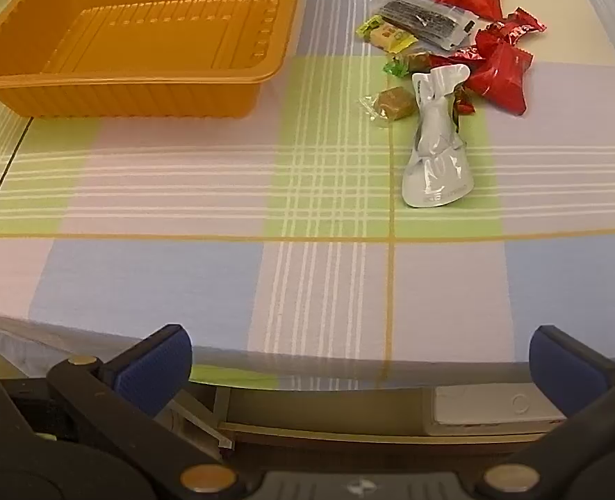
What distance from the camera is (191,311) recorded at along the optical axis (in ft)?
0.98

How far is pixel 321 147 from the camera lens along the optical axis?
13.90 inches

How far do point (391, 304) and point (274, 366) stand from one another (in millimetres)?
75

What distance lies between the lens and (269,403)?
34.71 inches

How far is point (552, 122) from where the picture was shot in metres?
0.35

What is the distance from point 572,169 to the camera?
1.080ft

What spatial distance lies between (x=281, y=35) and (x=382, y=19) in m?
0.13

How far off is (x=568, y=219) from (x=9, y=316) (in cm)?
37.6

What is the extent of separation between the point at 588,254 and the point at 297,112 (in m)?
0.23

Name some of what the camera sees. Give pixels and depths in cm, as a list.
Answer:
- small brown candy [392,105]: 35.3 cm
- yellow-green sweet [388,33]: 39.6 cm
- dark flat sachet [423,18]: 39.3 cm
- orange tray [138,21]: 44.6 cm
- silver pouch [437,147]: 32.1 cm

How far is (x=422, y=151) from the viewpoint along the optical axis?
327 millimetres

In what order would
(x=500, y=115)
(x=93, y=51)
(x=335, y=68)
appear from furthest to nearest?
(x=93, y=51)
(x=335, y=68)
(x=500, y=115)

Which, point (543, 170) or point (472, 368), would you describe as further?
point (543, 170)

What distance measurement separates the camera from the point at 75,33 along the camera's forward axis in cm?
44.6

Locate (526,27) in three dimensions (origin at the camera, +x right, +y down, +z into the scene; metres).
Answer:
(0.188, -0.192, 0.391)

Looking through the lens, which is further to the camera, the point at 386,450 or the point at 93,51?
the point at 386,450

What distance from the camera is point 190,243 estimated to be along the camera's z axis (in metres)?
0.32

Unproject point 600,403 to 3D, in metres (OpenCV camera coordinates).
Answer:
(0.048, 0.027, 0.075)
